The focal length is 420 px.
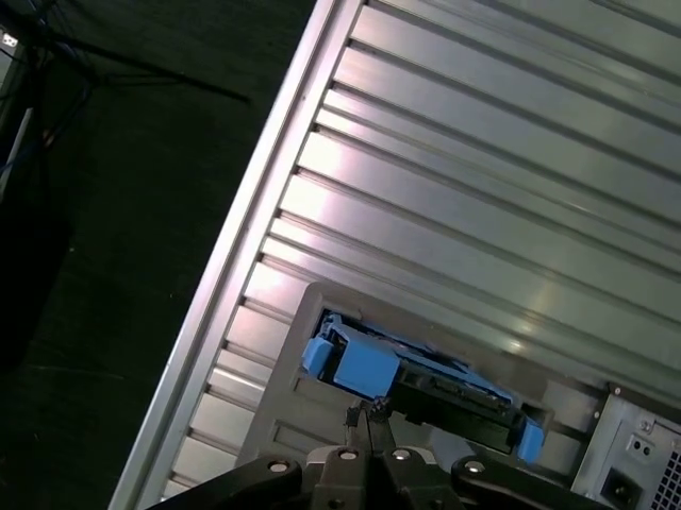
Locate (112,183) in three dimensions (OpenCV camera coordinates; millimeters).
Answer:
(-627, -210, 1147)

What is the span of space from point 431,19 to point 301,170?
17.1 cm

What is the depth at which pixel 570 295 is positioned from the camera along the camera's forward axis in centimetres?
35.8

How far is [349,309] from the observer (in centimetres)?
33.9

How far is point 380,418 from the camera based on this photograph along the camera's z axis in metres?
0.15

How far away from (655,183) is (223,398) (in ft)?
1.36

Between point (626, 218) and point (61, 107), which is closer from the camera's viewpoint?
point (626, 218)

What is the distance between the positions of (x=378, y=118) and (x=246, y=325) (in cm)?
20.8

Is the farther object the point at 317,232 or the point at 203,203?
the point at 203,203

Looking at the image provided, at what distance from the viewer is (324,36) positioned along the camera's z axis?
0.36 m

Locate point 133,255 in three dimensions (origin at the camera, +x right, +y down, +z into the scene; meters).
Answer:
(-0.563, -0.012, 1.139)

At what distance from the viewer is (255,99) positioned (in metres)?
1.14

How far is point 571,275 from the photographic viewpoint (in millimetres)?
358

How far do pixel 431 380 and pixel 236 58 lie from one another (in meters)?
1.17

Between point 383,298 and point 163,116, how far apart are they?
3.420ft

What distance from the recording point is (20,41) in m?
0.83

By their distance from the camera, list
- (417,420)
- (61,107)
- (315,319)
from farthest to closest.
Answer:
1. (61,107)
2. (315,319)
3. (417,420)

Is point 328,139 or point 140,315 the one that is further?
point 140,315

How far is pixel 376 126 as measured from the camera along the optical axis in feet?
1.17

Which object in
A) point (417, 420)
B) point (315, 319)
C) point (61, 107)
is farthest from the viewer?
point (61, 107)

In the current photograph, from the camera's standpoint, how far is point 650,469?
0.30 meters

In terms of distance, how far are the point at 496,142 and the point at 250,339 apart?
10.52 inches

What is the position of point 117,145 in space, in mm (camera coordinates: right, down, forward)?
(-614, -316, 1149)
